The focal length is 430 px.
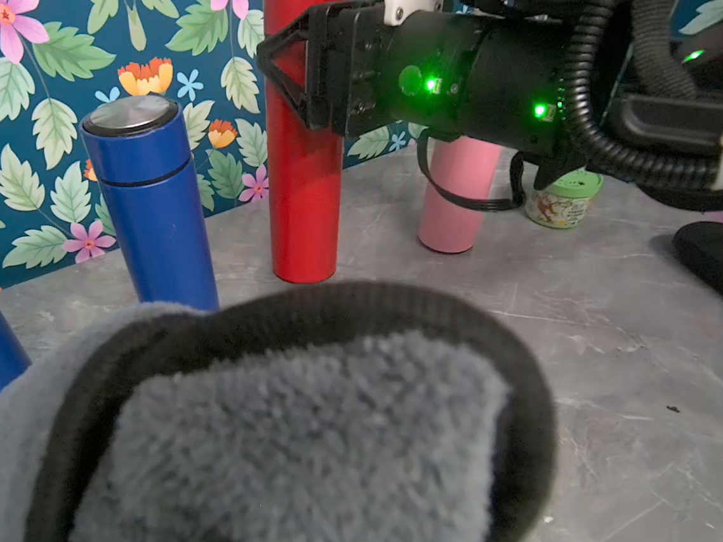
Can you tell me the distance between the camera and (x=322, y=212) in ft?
1.25

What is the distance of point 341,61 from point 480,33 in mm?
74

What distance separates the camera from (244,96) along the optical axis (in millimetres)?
545

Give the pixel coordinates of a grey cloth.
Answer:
(279, 469)

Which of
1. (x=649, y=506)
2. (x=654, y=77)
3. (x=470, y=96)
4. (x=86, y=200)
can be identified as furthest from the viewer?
(x=86, y=200)

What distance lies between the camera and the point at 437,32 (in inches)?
9.69

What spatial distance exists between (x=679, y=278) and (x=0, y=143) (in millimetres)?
736

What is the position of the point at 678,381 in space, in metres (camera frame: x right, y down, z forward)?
(0.261, 0.090, 0.422)

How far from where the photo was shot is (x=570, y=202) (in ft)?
1.84

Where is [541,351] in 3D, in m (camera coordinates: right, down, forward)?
(0.159, 0.071, 0.433)

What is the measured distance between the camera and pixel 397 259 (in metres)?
0.52

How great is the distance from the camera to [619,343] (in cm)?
44.9

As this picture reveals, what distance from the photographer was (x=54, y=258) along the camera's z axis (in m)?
0.48

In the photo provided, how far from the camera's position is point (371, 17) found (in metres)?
0.25

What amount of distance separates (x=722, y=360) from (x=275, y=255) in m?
0.41

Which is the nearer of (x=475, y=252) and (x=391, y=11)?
(x=391, y=11)

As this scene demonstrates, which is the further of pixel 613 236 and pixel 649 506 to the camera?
pixel 613 236

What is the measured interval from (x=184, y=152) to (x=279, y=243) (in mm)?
157
